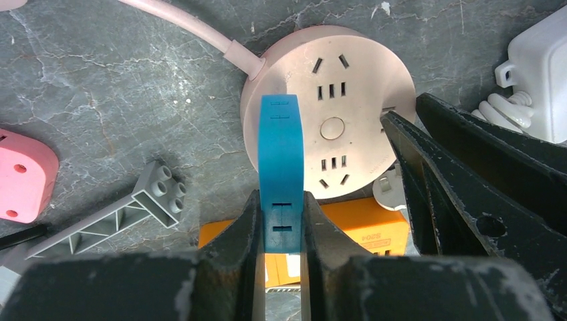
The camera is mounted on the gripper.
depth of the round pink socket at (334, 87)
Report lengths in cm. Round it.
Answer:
15 cm.
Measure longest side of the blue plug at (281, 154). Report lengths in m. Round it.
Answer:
0.07 m.
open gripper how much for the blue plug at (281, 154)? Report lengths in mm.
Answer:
16 mm.
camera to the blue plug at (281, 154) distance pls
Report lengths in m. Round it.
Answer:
0.10 m.
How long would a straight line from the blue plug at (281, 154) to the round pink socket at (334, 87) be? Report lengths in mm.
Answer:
66 mm.
